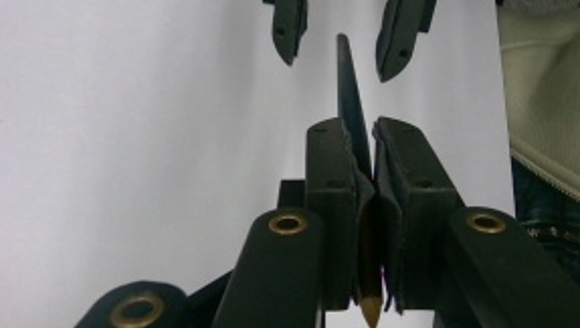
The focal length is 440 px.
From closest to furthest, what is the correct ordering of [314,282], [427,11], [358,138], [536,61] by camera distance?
[314,282] < [358,138] < [427,11] < [536,61]

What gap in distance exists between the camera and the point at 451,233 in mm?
73

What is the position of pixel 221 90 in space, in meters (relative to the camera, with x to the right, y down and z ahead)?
(-0.037, -0.041, 0.248)

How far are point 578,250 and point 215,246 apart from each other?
0.196 m

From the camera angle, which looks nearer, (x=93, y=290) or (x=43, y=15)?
(x=93, y=290)

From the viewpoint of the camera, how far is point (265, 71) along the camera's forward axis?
0.251m

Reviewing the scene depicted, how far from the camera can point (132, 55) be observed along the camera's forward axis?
0.840 ft

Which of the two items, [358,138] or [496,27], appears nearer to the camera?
[358,138]

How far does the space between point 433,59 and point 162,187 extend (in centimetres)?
16.7

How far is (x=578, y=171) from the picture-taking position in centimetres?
23.5

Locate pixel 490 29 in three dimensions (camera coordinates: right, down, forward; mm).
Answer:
(121, -82, 257)

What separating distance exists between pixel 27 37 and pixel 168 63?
0.266 ft

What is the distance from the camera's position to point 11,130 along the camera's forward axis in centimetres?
24.4

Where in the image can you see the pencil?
(348, 84)

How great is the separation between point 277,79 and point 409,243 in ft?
0.588

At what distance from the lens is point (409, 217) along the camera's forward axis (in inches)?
3.25

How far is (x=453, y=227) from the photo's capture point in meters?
0.074

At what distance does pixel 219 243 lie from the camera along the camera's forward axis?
8.78 inches
